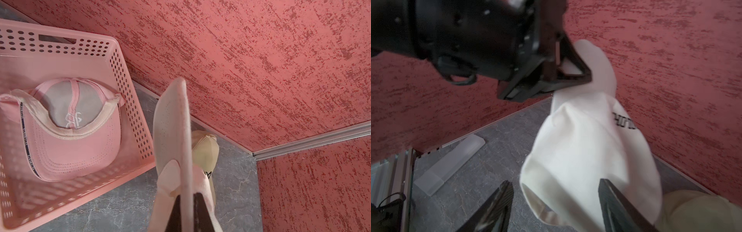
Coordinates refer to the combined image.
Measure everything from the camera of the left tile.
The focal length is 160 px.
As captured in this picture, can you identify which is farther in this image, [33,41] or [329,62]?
[329,62]

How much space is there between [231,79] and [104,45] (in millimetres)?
369

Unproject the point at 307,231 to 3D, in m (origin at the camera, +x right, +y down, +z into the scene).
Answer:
(0.448, 0.394, 0.579)

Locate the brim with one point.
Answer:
(175, 130)

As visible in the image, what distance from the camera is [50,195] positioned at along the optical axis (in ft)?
1.021

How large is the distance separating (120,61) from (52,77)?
157 mm

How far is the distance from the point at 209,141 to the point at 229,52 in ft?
0.797

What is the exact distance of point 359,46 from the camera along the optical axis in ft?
1.128

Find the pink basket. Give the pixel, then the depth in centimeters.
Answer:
(2,39), 31.1 centimeters

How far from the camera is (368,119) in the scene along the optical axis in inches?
21.08

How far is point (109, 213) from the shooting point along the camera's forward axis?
360 mm

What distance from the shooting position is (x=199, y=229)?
67 millimetres

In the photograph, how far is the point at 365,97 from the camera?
1.505 feet

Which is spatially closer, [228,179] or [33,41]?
[33,41]

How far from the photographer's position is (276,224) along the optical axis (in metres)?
0.661

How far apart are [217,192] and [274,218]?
0.321m

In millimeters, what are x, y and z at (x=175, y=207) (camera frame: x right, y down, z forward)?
(-5, 43, 81)

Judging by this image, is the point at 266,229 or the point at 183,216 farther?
the point at 266,229

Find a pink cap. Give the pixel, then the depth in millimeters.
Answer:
[75, 149], 346 millimeters

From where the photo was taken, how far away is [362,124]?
55.0 centimetres
